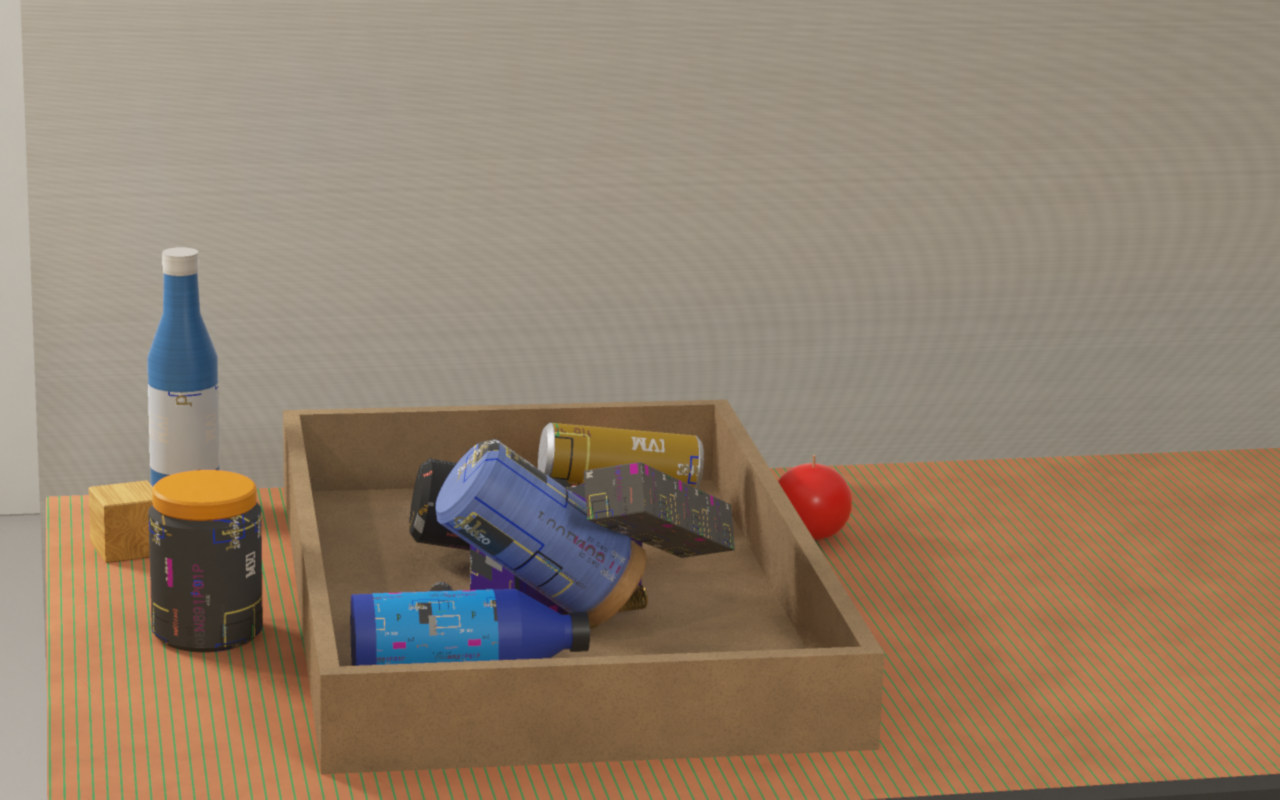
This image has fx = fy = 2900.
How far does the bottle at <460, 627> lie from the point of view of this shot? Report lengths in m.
2.14m
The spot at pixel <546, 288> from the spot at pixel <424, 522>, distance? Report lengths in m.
0.64m
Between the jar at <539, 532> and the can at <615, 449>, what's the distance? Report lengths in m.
0.28m
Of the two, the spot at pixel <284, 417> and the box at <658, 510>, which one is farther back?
The spot at pixel <284, 417>
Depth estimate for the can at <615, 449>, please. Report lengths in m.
2.43m
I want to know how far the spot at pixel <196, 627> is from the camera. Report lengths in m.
2.21m
